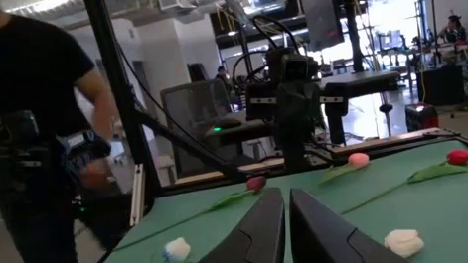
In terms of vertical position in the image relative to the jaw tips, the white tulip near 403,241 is further down.
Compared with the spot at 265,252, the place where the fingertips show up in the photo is higher.
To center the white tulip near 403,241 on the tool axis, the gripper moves 16.6 centimetres right and 18.9 centimetres down.
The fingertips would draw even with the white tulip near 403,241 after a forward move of 22.8 centimetres.
